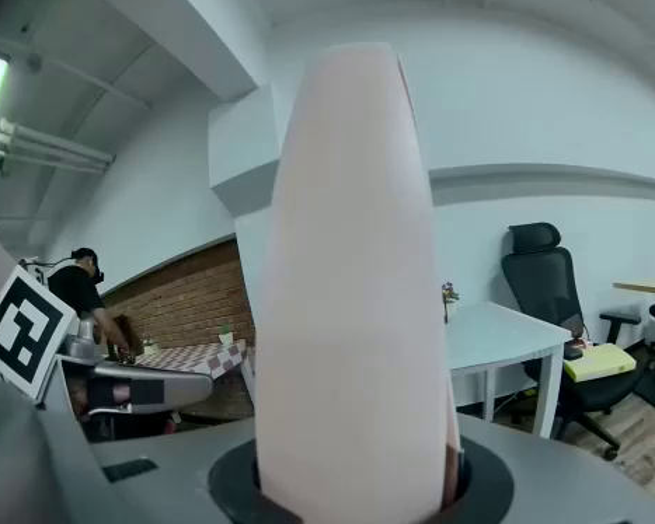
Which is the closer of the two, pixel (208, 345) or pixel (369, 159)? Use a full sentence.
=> Looking at pixel (208, 345) and pixel (369, 159), what sits nearer the lens is pixel (369, 159).
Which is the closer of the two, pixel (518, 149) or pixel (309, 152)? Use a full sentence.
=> Looking at pixel (518, 149) and pixel (309, 152), what sits nearer the lens is pixel (309, 152).
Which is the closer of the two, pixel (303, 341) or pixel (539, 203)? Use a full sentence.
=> Looking at pixel (303, 341) and pixel (539, 203), what sits nearer the lens is pixel (303, 341).
